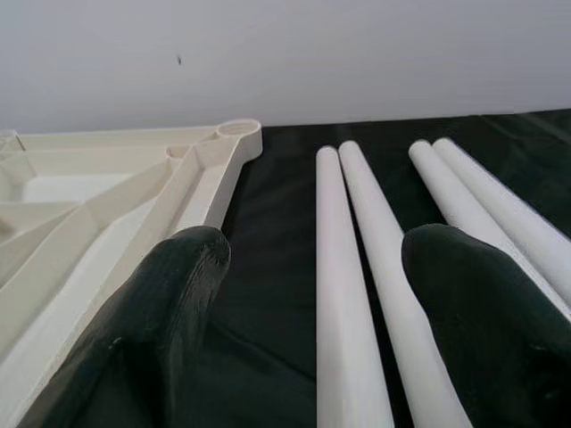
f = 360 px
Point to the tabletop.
(278, 285)
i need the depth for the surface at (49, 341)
0.210 metres
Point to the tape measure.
This photo doesn't show any tape measure.
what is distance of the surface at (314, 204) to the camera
0.316 metres
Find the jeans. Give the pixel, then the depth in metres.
I can't spot any jeans.
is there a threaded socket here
No
